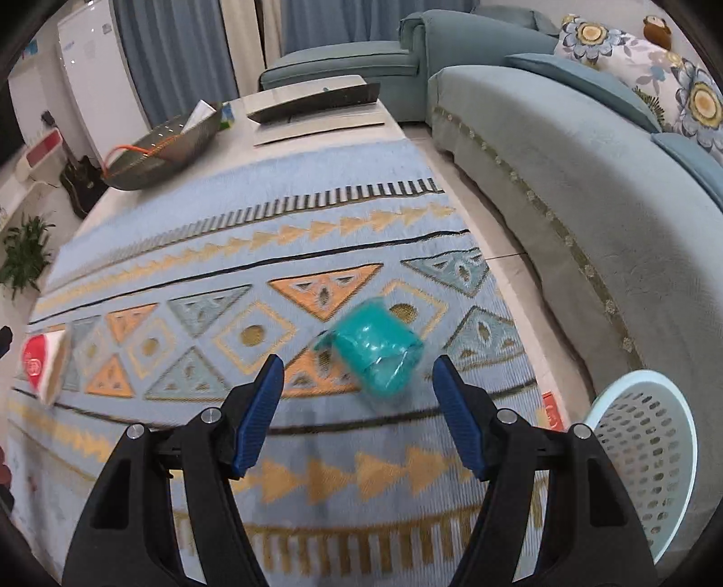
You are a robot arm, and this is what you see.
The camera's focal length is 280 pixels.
Q: How much distance lies between the spot at [155, 221] and the patterned cloth near [253, 253], point to point?
A: Straight line: 20.1 centimeters.
Q: Where along the depth axis is the spot at [155, 221], counting from the camera?
A: Roughly 28.6 centimeters from the viewpoint.
Q: Measure the straight-line distance from the spot at [316, 187] to the spot at [387, 102].
A: Best guess: 114.5 centimeters.
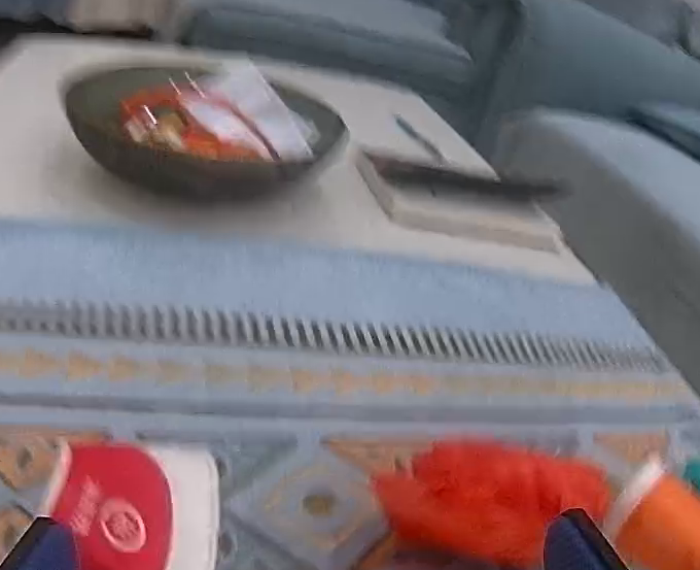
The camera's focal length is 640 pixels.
Q: How much distance lies between the spot at [249, 347] and the red-and-white cup near [143, 542], point to point?
A: Straight line: 18.2 centimeters.
Q: Where along the depth axis is the spot at [564, 208], counting from the camera?
A: Roughly 122.0 centimeters from the viewpoint.
Q: Measure the straight-line distance from the spot at [556, 360] to the spot at [363, 339].
A: Best guess: 16.7 centimeters.
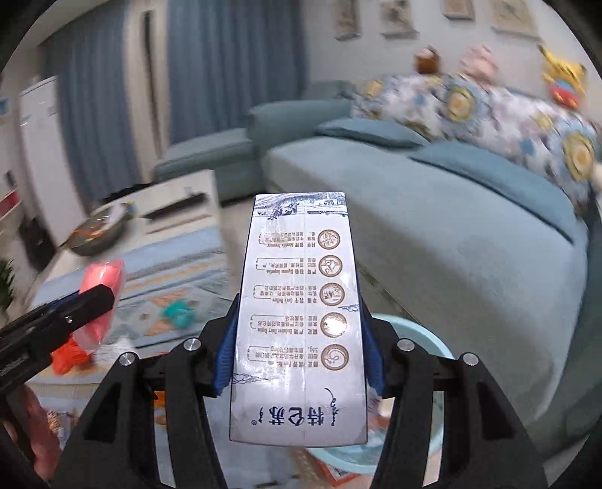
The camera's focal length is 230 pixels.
Q: How much distance lies between the light blue basin near [418, 331] and the milk carton near [299, 320], point to point?
A: Straight line: 34.1 centimeters.
Q: Where along the depth axis is the light blue basin near [418, 331], counting from the camera?
A: Roughly 34.2 centimeters from the viewpoint.
Q: Measure the straight-line distance from the spot at [261, 301] to the spot at [205, 351].
A: Best guess: 3.4 centimeters.
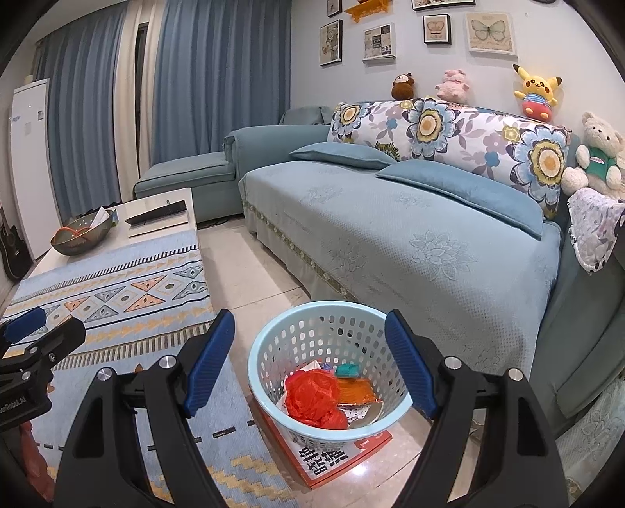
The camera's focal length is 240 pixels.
Q: How much distance lies between the spot at [234, 141] and the orange wrapper near [354, 391], point to point?
A: Straight line: 148.0 centimeters.
Q: Where along the depth axis is the orange wrapper near [354, 391], counting from the camera?
A: Roughly 41.1 centimeters from the viewpoint.
Q: Measure the straight-line distance from the pale blue holed basket near [313, 313] to the long blue sofa near [391, 219].
A: Best guess: 31.6 centimeters.
